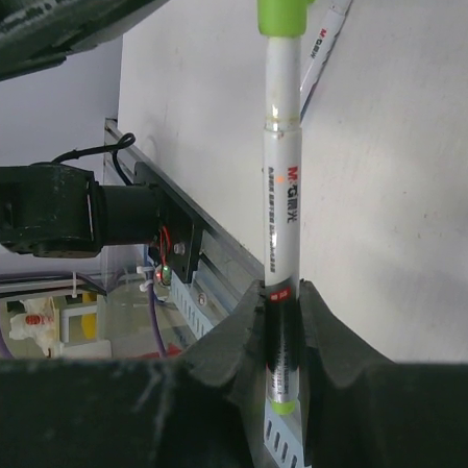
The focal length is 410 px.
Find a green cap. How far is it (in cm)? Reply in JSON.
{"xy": [282, 8], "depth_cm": 8.9}
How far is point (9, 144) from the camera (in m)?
0.601
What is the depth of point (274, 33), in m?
0.091
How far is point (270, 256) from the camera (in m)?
0.114
